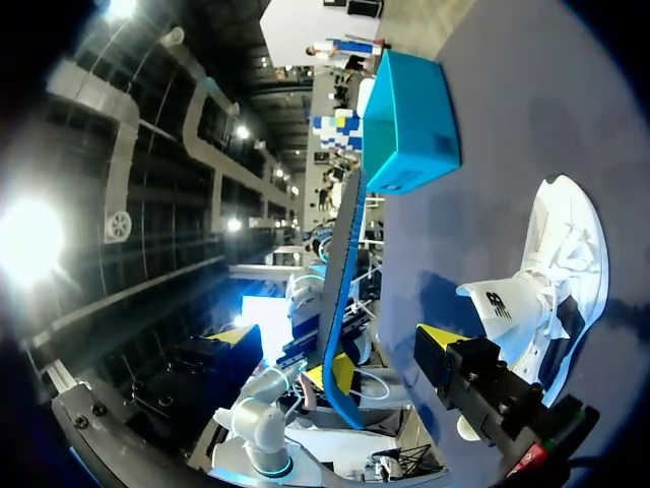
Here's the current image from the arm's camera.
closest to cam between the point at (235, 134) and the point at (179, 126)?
the point at (179, 126)
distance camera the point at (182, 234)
14.4 feet
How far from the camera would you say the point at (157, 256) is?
11.8 feet
